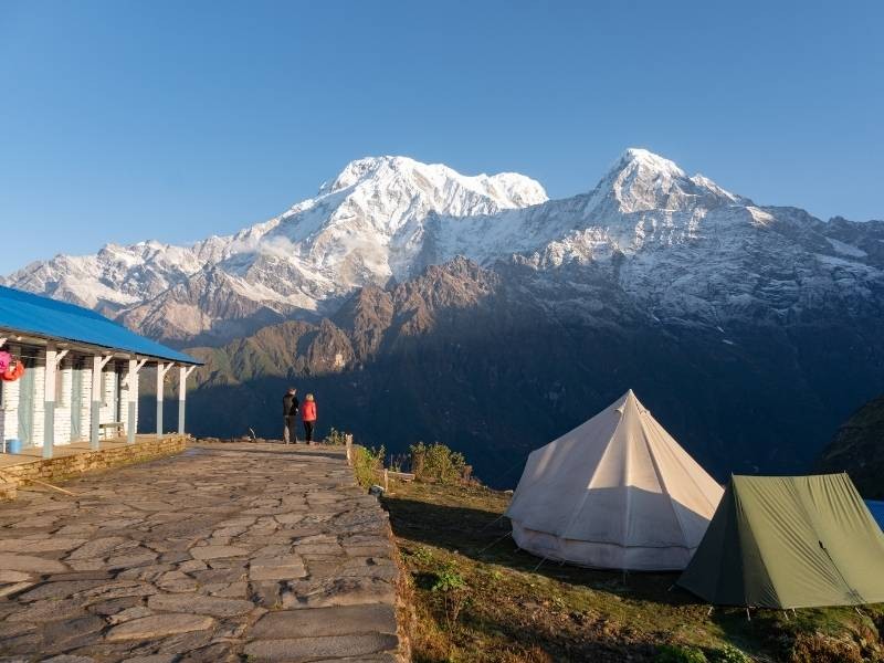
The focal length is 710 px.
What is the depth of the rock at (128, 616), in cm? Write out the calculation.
Edge pixels: (110, 620), (150, 610)
Actual size ≈ 28.9 cm
Size in the image = sqrt((150 - 110)^2 + (620 - 610)^2) = 41 px
Distance = focal length * actual size / size in the image = 710 * 28.9 / 41 = 500.5 cm
